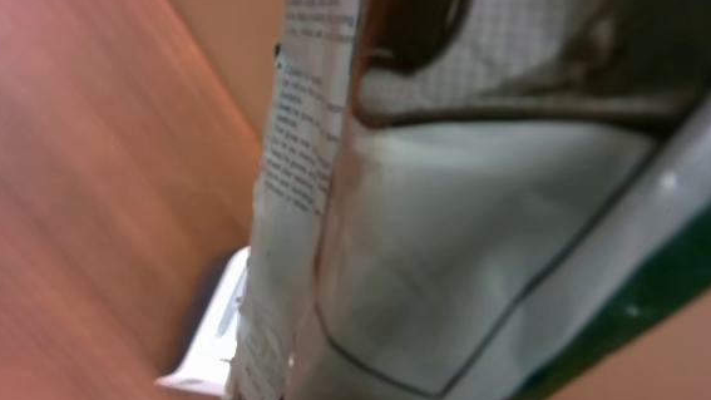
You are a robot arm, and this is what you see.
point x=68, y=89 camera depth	329 millimetres
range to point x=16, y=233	283 millimetres
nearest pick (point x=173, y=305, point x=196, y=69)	point x=173, y=305
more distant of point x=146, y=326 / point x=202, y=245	point x=202, y=245
